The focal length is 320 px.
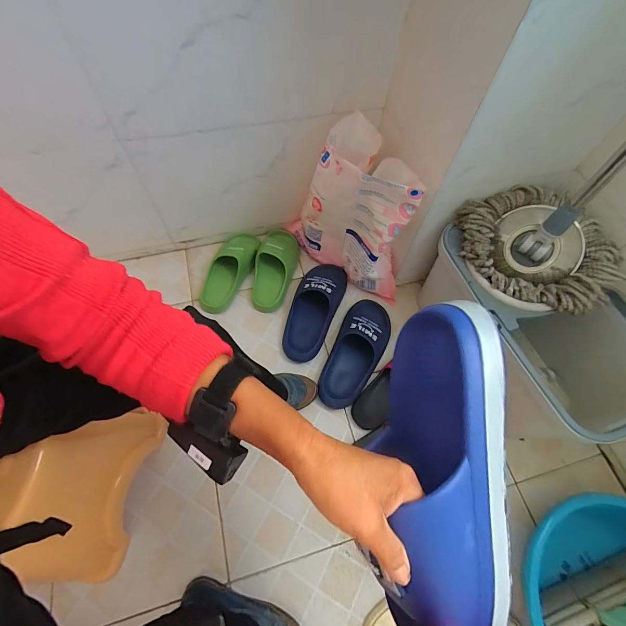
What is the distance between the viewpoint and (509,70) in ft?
1.45

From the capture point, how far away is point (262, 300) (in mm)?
842

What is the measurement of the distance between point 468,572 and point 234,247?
0.78 metres

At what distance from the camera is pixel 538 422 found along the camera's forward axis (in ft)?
2.08

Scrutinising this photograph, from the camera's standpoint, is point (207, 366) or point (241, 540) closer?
point (207, 366)

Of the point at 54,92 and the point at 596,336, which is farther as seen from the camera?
the point at 596,336

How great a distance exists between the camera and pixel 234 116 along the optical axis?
666 mm

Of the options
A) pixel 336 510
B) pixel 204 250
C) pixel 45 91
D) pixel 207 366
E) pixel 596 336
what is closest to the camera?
pixel 336 510

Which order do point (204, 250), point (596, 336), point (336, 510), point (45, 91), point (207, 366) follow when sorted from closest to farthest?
point (336, 510)
point (207, 366)
point (45, 91)
point (596, 336)
point (204, 250)

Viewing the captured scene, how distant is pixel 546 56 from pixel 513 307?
1.232 ft

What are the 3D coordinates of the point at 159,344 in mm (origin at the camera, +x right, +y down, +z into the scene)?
(-125, 26, 265)

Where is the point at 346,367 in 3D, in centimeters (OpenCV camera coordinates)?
(7.8, 12.6, 75.3)

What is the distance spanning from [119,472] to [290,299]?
0.53m

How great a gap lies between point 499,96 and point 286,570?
0.88 metres

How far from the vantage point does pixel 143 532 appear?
62.9 centimetres

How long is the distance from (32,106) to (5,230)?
1.882 feet

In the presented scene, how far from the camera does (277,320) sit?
0.83 meters

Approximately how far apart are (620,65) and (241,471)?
0.96 metres

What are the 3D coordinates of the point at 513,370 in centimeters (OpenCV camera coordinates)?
(39.1, 11.2, 63.3)

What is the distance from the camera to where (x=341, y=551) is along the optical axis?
0.63 meters

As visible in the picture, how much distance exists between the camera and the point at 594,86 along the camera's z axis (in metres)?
0.51

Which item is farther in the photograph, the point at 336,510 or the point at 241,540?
the point at 241,540

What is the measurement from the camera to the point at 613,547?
2.038 feet
